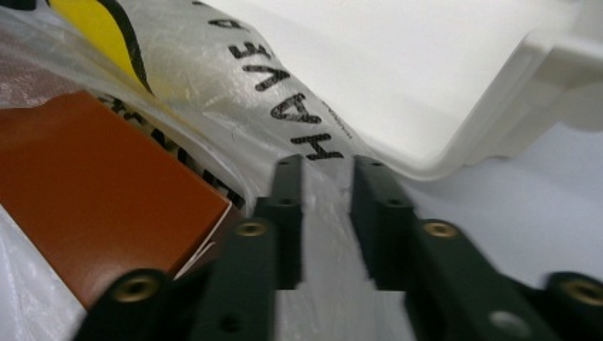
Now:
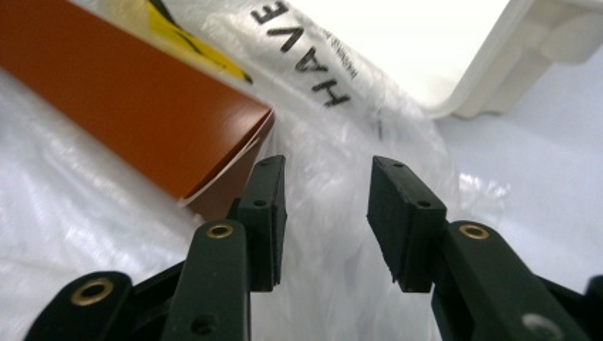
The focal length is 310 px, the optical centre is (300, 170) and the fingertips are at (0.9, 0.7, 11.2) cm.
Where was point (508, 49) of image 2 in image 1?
[511, 109]
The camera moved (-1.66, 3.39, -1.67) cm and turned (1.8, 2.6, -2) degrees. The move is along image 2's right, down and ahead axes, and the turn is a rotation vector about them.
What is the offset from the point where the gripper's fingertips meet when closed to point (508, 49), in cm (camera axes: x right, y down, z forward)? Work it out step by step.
Match in image 1: (511, 109)
Lens distortion: small
With the camera's turn undone = (511, 109) rotated by (-1.8, -2.6, 2) degrees = (492, 128)
Parallax in y = 128 - 49 = 79 px
Pixels from centre = 128 - 170 = -42 px
Depth = (focal length * move down - pixels from centre * move ahead) / parallax = (310 * 3.39 - (-42) * (-1.67)) / 79 = (1050.9 - 70.14) / 79 = 980.76 / 79 = 12.4 cm
Right of the camera = (x - centre x) * depth / focal length = (508 - 300) * 12.4 / 310 = 8.3 cm
Down from the camera = (y - centre y) * depth / focal length = (49 - 170) * 12.4 / 310 = -4.8 cm
Offset = (right, down, depth) - fingertips = (8.3, -4.8, 12.4) - (0.9, 0.7, 11.2) = (7.4, -5.5, 1.2) cm
Between the fingers? no
